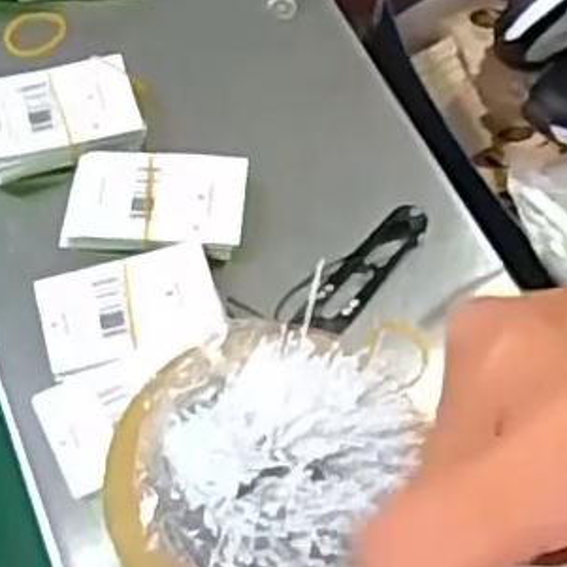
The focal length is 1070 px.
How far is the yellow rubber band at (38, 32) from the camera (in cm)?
60.3
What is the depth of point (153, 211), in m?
0.51
